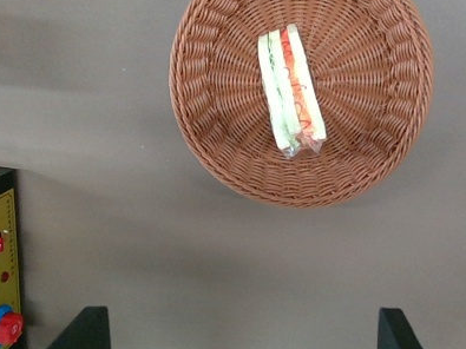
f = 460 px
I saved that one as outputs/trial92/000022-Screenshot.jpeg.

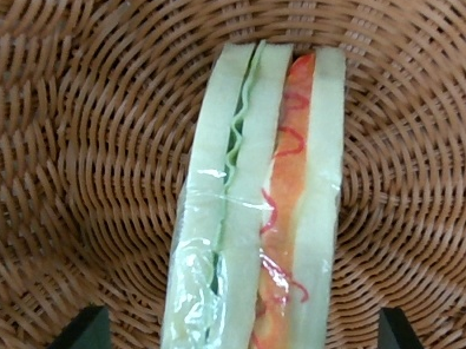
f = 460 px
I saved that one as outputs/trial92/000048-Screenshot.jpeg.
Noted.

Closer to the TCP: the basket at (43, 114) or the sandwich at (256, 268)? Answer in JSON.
{"estimate": "sandwich"}
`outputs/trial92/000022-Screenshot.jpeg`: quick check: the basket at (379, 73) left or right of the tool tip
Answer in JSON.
{"estimate": "right"}
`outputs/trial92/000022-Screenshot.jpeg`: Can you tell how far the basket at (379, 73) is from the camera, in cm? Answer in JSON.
{"estimate_cm": 54.5}
